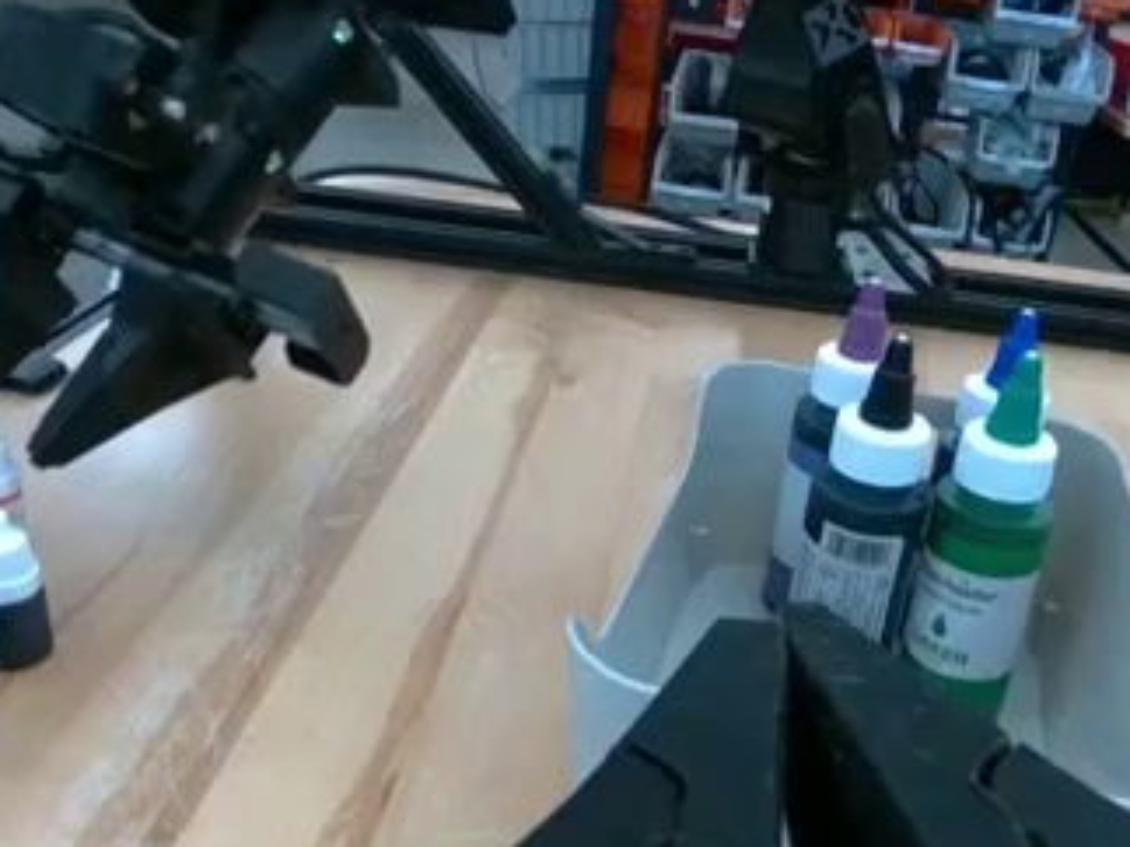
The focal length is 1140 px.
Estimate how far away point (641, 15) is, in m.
2.40
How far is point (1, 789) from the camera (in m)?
0.29
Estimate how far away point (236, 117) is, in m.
0.39
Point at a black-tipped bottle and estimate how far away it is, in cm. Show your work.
Position in the image: (865, 495)
Opposite edges: (823, 472), (928, 497)
Size in the image = √((928 - 823)² + (497 - 472)²) = 108 px
True size ≈ 3.2 cm
Depth = focal length × true size / size in the image = 1140 × 3.2 / 108 = 33.8 cm
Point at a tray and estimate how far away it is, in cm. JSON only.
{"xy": [1100, 708], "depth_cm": 32.6}
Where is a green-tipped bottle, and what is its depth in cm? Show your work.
Position in the image: (967, 617)
Opposite edges: (934, 514), (1046, 541)
Size in the image = √((1046 - 934)² + (541 - 514)²) = 115 px
True size ≈ 3.2 cm
Depth = focal length × true size / size in the image = 1140 × 3.2 / 115 = 31.7 cm
